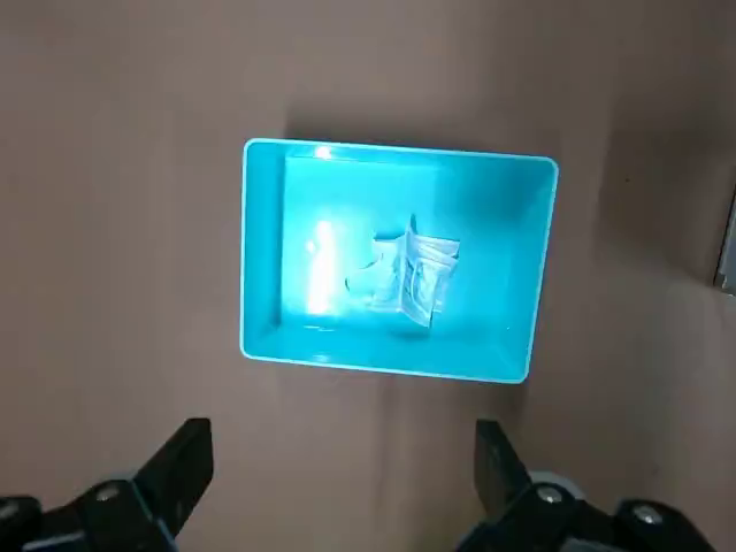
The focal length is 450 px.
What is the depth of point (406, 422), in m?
0.615
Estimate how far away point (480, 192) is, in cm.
55.2
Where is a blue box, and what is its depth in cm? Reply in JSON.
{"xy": [317, 198], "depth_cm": 57.0}
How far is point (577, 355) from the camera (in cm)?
58.0
